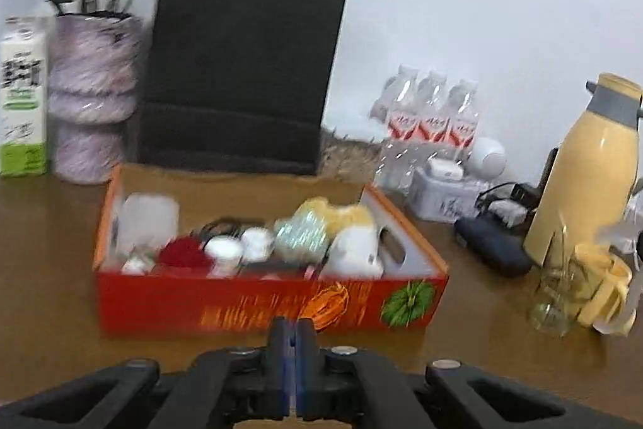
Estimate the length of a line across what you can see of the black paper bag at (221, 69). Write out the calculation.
Actual size ≈ 24.8 cm
Endpoints: (148, 57), (327, 87)
Size in the image = √((327 − 148)² + (87 − 57)²) = 181 px
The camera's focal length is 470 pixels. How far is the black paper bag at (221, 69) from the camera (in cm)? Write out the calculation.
Distance = focal length × actual size ÷ size in the image = 470 × 24.8 ÷ 181 = 64.4 cm
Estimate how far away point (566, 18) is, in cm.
77.0
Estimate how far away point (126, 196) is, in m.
0.549
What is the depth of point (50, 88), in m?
0.577
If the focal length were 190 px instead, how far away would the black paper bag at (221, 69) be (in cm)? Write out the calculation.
Distance = focal length × actual size ÷ size in the image = 190 × 24.8 ÷ 181 = 26.0 cm
